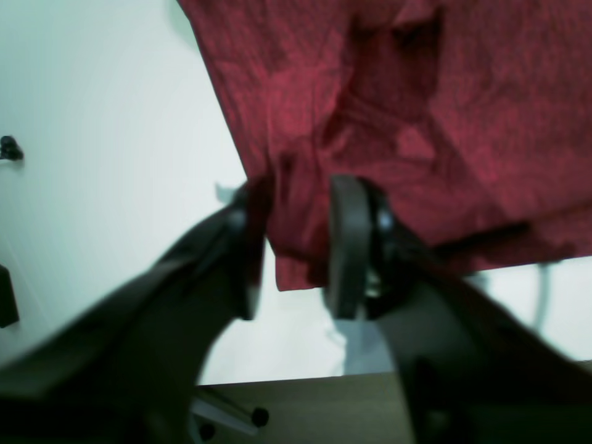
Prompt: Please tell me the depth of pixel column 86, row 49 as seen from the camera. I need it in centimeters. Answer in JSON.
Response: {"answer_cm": 24.8}

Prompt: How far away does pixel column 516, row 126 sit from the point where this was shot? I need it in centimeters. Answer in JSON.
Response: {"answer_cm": 13.2}

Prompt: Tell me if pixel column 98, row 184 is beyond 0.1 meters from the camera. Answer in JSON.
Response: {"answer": true}

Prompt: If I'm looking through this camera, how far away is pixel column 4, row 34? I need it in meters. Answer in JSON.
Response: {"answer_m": 0.292}

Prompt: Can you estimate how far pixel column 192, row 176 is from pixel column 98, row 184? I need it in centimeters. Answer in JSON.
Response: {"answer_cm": 11.1}

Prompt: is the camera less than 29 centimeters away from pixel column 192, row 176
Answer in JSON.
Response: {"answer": true}

